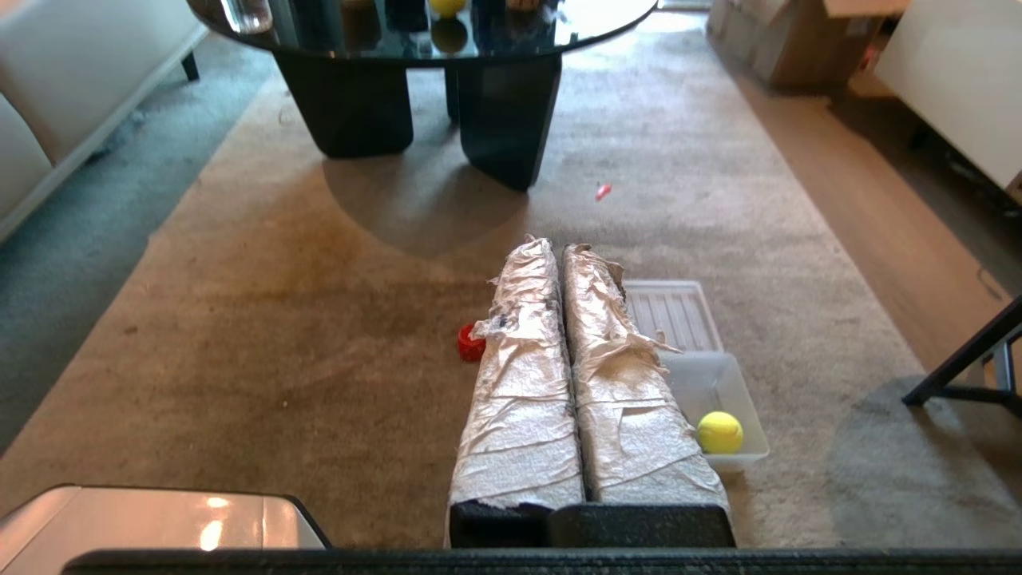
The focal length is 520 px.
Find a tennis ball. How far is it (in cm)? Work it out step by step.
Pixel: (722, 436)
Endpoints: (720, 411), (720, 454)
Apparent span = 454 - 411 = 43 px
Actual span ≈ 6.3 cm
Distance = focal length · actual span / apparent span = 520 · 6.3 / 43 = 76.2 cm
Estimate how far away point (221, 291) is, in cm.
102.7
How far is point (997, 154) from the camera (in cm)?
119.8
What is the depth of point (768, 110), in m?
1.60
